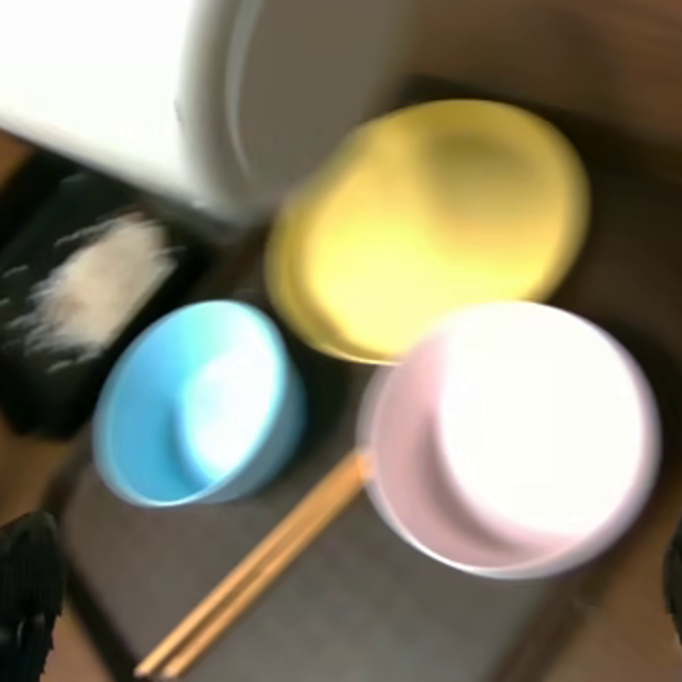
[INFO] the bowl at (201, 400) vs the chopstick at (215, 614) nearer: chopstick
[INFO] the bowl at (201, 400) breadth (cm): 12.4
